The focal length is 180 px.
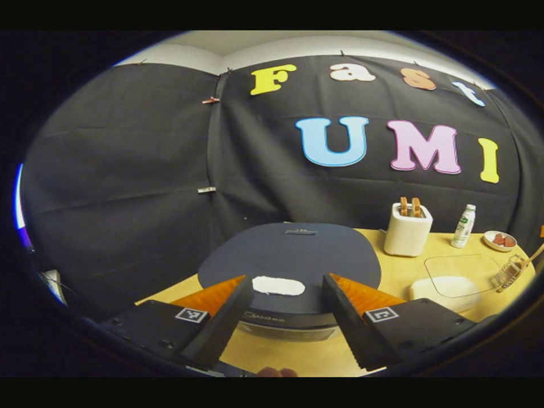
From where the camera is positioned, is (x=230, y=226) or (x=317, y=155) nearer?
(x=317, y=155)

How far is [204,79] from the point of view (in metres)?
0.94

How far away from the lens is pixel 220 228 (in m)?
1.25

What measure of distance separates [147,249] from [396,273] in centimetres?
112.2

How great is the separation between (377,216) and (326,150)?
0.45m

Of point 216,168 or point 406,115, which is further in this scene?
point 216,168

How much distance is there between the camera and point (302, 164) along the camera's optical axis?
0.90 meters

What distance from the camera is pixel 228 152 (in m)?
1.09

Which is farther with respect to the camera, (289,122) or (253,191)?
(253,191)

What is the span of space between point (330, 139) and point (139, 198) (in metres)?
1.02

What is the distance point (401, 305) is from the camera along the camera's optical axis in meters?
0.07

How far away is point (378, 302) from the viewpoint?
0.295ft

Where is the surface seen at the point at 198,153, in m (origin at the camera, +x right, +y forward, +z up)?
(-0.477, 1.046, 0.365)

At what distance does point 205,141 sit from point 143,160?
1.503 ft

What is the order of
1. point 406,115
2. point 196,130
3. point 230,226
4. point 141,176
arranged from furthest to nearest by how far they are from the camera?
point 230,226
point 196,130
point 141,176
point 406,115

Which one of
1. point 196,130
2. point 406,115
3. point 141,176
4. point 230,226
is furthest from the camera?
point 230,226

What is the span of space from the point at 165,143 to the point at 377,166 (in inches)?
44.15

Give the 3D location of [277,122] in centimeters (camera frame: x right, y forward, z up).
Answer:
(2.4, 89.1, 50.6)

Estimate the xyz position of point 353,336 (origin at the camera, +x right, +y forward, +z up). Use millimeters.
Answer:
(45, 70, -89)

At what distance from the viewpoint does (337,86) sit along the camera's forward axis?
68.1 centimetres

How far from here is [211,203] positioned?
46.49 inches

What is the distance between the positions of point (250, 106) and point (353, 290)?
1131 mm

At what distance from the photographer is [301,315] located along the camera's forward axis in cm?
14.0
